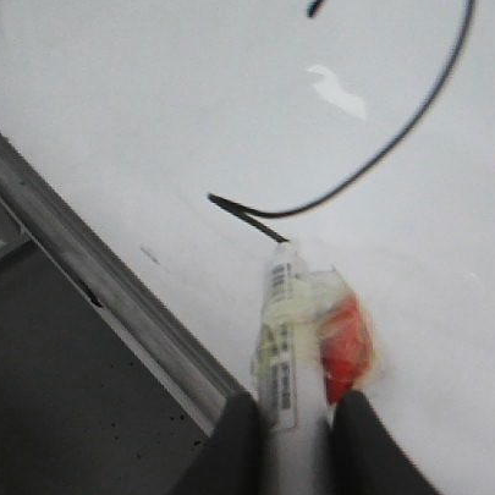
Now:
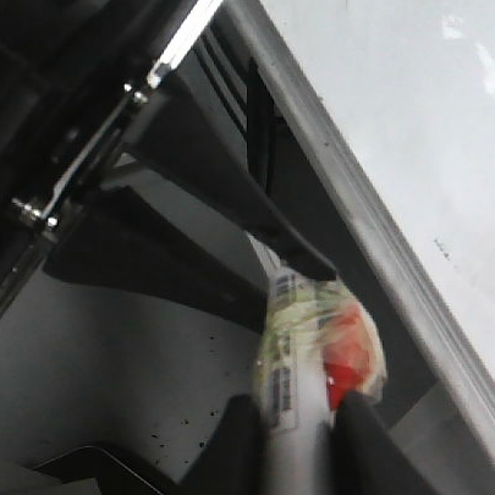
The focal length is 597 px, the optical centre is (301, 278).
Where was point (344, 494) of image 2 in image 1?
on the gripper
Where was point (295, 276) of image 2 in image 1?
moved
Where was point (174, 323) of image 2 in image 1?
[69, 423]
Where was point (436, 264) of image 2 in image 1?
[150, 272]
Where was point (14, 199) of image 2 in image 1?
moved
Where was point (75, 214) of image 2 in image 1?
moved
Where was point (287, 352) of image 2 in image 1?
moved
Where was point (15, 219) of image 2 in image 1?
moved
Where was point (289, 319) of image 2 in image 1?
moved
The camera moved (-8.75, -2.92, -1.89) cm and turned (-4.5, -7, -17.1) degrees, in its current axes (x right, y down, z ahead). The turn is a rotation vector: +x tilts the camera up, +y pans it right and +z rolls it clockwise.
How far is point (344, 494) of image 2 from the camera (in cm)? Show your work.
In image 1: it moves with the camera, so can't triangulate
Estimated depth ≈ 8.8 cm
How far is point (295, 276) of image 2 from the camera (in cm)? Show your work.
In image 1: it moved, so can't triangulate
Estimated depth ≈ 15.9 cm
